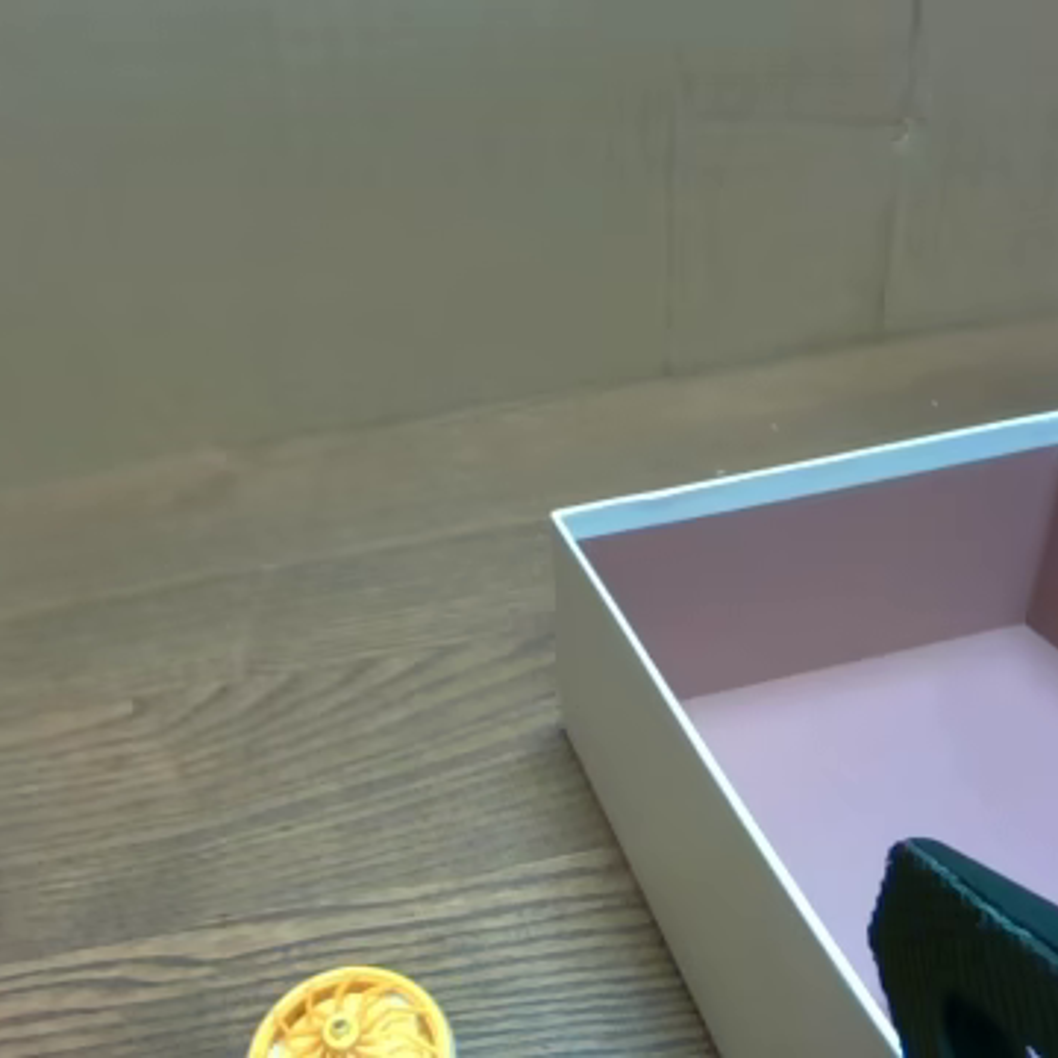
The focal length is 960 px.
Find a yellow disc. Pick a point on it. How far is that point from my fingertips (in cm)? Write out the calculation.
Where the fingertips would meet: pixel (407, 871), depth ~ 9.5 cm
Yellow disc: pixel (360, 1012), depth ~ 23.9 cm
Forward = object depth - fingertip depth = 23.9 - 9.5 = 14.4 cm
Right of the fingertips ~ -1.4 cm
Down from the fingertips ~ 8.7 cm
Straight-line distance = sqrt(forward**2 + right**2 + down**2) = sqrt(14.4**2 + (-1.4)**2 + 8.7**2) = 16.9 cm
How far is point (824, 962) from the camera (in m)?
0.169
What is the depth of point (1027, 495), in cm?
33.0
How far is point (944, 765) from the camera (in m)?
0.312
